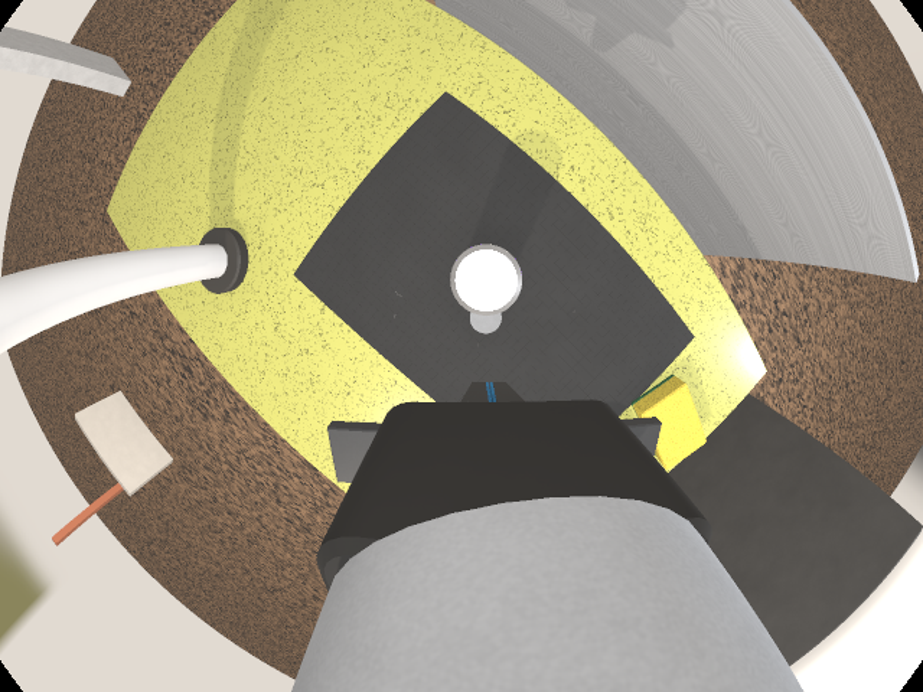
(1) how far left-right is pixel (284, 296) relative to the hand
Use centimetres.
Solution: Left by 24.2 centimetres.
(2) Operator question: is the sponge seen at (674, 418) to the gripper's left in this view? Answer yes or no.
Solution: No.
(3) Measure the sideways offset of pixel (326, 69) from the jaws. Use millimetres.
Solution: Left by 189 millimetres.
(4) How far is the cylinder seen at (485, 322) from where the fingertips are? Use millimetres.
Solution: 205 millimetres.
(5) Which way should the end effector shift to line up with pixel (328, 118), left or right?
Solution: Left.
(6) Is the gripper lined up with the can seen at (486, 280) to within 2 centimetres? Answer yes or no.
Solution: No.
